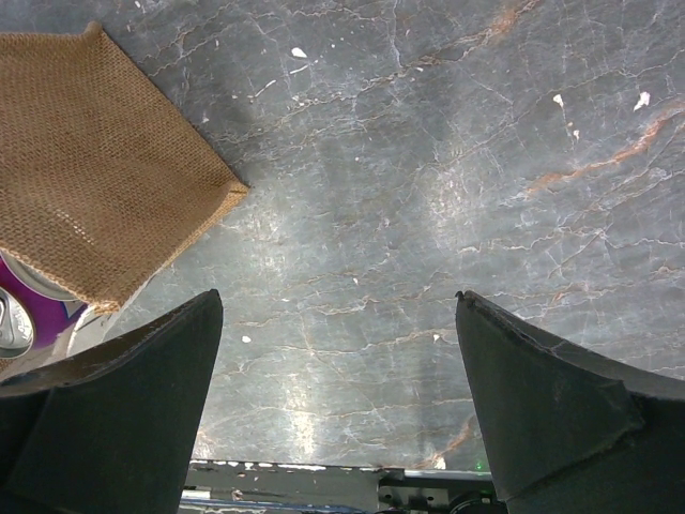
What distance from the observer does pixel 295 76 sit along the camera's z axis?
0.263 metres

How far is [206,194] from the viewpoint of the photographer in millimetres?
265

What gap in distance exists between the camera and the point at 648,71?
0.782ft

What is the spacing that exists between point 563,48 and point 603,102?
41mm

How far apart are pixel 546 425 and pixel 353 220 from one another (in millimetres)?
225

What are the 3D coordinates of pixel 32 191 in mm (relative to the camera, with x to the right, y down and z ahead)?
(-132, -29, 176)

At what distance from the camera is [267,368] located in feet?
1.199

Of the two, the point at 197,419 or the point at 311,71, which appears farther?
the point at 311,71

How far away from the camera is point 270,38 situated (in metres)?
0.255

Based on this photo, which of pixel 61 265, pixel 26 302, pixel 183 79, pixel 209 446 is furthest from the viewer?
pixel 209 446

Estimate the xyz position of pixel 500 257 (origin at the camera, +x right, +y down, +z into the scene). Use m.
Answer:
(0.113, -0.001, 0.297)

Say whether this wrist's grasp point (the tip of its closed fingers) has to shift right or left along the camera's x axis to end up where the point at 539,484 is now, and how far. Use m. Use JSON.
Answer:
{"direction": "right", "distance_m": 0.044}

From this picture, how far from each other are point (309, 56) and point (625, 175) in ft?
0.698

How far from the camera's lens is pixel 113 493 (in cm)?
8.1

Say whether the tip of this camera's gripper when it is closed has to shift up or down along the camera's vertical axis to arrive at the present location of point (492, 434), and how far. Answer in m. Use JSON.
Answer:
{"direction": "down", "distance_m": 0.032}

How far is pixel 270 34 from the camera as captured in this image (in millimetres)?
254

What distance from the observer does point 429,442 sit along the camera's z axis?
37.9 cm

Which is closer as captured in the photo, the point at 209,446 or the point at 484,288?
the point at 484,288

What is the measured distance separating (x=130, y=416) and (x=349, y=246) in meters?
0.232

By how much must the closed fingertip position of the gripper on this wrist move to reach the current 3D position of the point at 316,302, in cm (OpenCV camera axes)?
(-1.9, 1.8, 18.1)

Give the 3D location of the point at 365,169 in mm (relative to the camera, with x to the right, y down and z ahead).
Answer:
(16, -60, 282)

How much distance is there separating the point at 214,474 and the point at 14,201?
1.199 feet

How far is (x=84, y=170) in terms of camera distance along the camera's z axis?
206 mm

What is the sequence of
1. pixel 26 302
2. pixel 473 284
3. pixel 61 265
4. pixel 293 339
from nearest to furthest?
1. pixel 61 265
2. pixel 26 302
3. pixel 473 284
4. pixel 293 339

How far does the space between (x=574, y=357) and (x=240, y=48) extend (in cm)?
25.6

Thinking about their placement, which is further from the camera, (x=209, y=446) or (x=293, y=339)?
(x=209, y=446)

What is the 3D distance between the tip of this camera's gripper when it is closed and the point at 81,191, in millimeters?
137
